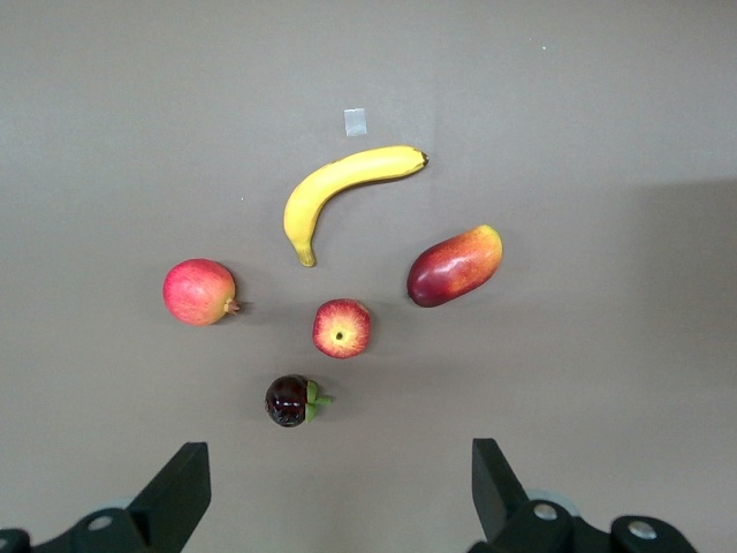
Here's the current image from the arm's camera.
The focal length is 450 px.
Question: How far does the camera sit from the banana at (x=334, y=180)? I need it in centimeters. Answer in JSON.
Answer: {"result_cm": 50}

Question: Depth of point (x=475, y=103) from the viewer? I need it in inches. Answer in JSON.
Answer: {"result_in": 20}

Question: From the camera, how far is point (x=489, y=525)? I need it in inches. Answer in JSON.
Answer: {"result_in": 5}

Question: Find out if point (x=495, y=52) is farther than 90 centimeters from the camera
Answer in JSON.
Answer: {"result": false}

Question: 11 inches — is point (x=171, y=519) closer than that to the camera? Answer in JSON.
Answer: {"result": true}

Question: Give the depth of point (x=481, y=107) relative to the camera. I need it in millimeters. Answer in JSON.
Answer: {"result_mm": 515}

